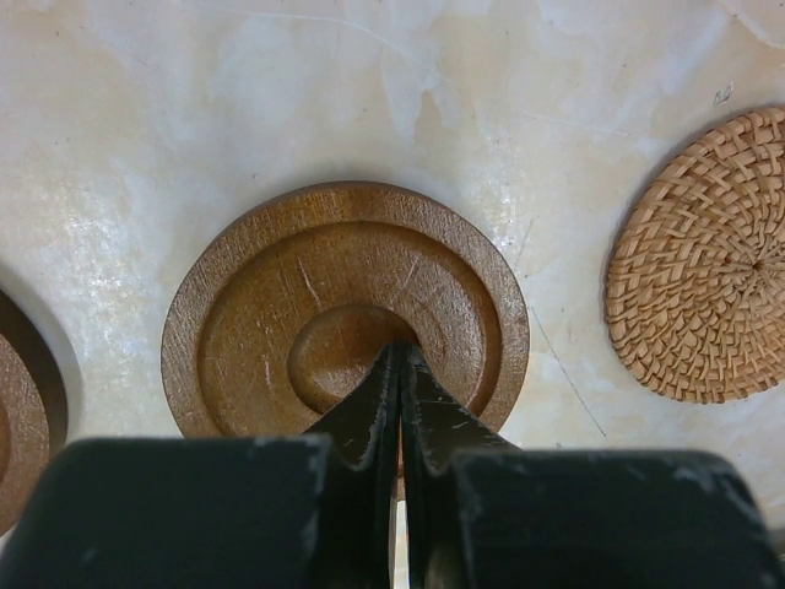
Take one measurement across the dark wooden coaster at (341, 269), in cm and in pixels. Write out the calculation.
Real size ≈ 10.1 cm
Opposite edges: (169, 311), (524, 304)
Size in the image = √((524 − 169)² + (311 − 304)²) = 355 px
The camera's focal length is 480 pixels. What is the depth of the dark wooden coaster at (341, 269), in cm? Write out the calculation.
Distance = focal length × real size / size in the image = 480 × 10.1 / 355 = 13.7 cm
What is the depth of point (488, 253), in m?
0.14
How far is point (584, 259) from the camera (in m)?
0.15
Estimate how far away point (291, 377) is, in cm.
14.4
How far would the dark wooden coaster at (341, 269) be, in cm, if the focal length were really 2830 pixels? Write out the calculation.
Distance = focal length × real size / size in the image = 2830 × 10.1 / 355 = 80.5 cm
